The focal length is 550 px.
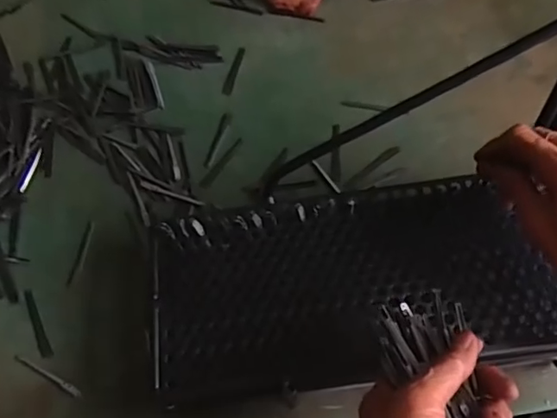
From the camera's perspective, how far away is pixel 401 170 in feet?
1.76

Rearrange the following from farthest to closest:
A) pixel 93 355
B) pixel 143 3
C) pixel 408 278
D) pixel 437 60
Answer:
pixel 143 3
pixel 437 60
pixel 408 278
pixel 93 355

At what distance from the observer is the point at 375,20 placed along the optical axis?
0.62 m

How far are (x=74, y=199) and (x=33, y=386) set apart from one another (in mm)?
175

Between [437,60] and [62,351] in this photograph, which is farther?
[437,60]

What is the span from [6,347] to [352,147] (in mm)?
358

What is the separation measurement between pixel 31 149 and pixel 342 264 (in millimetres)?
331

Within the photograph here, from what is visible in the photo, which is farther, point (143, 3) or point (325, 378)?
point (143, 3)

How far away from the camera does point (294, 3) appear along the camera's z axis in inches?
24.89

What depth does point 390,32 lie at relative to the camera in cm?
61.0

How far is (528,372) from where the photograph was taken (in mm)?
433

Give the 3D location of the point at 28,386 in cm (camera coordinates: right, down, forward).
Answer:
(-20.3, 14.4, 45.2)

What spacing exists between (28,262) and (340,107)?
33.8 cm

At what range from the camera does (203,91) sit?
589 millimetres

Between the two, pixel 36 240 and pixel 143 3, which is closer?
pixel 36 240

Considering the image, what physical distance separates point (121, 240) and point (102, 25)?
0.28 metres

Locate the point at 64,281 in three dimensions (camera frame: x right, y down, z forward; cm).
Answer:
(-19.1, 6.5, 49.4)

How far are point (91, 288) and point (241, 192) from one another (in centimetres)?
16.1

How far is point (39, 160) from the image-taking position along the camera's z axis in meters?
0.56

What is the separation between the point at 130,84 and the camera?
1.951 feet

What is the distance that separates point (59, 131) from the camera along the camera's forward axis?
0.57 m

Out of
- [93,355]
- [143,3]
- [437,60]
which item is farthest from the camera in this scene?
[143,3]

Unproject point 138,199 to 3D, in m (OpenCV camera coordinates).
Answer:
(-0.133, -0.009, 0.528)
